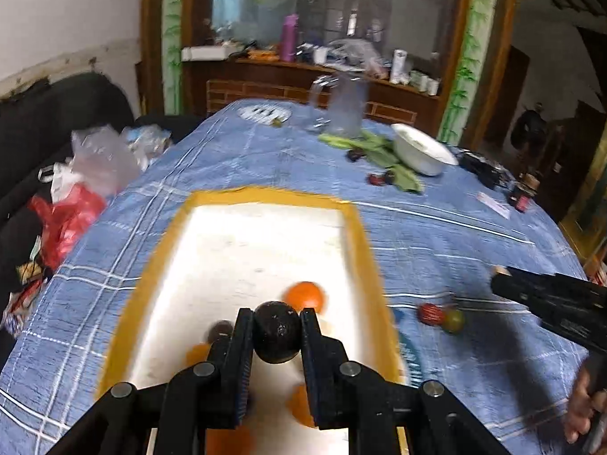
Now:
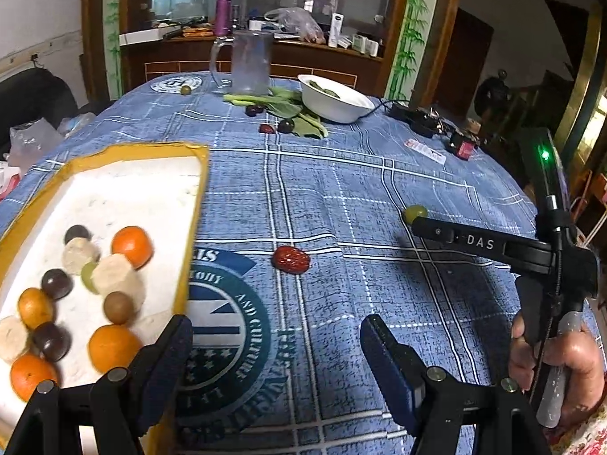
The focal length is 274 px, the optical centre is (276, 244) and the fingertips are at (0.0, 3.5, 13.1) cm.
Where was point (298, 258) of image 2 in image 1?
[438, 314]
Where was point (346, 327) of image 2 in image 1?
[472, 367]
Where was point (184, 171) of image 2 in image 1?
[323, 221]
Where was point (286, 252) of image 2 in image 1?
[429, 308]
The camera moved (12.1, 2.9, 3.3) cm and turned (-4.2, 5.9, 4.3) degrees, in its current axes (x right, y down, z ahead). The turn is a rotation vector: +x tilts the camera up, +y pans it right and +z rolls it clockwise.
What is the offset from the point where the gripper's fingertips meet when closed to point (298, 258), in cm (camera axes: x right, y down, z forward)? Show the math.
Same point in image 1: (438, 314)
Lens distortion: too large to triangulate
Depth ≈ 21.5 cm
Right of the camera = (x - centre x) * depth / focal length = (298 - 276) * 21.5 / 274 = 1.7 cm
Down from the camera = (y - centre y) * depth / focal length = (258 - 244) * 21.5 / 274 = 1.1 cm
From the fingertips = (right, down, depth) - fingertips = (1.7, 1.1, 21.5) - (0.0, 3.5, 13.1) = (1.7, -2.4, 8.4) cm
Between the fingers? no
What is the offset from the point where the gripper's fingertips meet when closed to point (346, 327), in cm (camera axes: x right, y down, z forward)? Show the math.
Same point in image 1: (472, 367)
Lens distortion: too large to triangulate
Depth ≈ 18.1 cm
Right of the camera ≈ 4.9 cm
Down from the camera ≈ 5.8 cm
From the fingertips = (right, down, depth) - fingertips = (4.9, 5.8, 18.1) - (0.0, 3.5, 13.1) = (4.9, 2.3, 5.0) cm
Between the fingers? no
